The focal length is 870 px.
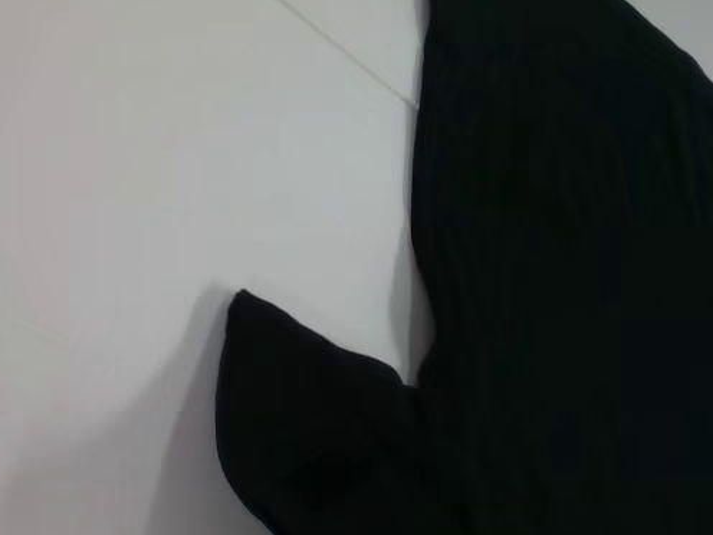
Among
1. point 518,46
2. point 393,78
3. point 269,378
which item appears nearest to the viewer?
point 269,378

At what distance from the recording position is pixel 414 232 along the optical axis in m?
0.370

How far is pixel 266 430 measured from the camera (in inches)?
10.32

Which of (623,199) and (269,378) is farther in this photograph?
(623,199)

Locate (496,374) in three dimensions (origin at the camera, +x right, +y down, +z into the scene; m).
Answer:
(0.057, 0.044, 0.356)

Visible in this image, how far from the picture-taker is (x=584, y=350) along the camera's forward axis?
0.413 metres

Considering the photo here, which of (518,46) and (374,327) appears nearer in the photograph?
(374,327)

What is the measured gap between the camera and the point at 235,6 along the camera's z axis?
35.7 cm

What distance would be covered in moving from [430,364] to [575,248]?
15.2cm

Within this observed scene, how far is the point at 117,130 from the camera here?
0.283 m

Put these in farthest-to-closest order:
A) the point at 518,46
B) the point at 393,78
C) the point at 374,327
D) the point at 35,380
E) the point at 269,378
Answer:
the point at 518,46, the point at 393,78, the point at 374,327, the point at 269,378, the point at 35,380

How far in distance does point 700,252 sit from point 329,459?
1.220 ft

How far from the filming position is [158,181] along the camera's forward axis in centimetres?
28.5

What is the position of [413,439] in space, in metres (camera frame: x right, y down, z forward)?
(0.020, 0.059, 0.301)

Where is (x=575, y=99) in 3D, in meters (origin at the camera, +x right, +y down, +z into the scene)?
(0.130, -0.100, 0.533)

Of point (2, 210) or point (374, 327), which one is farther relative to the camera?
point (374, 327)

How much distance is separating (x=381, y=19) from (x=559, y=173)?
0.128m

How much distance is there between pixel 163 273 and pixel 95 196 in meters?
0.031

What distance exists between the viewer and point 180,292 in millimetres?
270

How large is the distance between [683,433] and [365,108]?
0.743ft

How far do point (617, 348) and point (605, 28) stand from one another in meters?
0.277

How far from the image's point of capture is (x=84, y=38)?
0.958 ft

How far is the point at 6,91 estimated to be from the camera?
0.854 ft
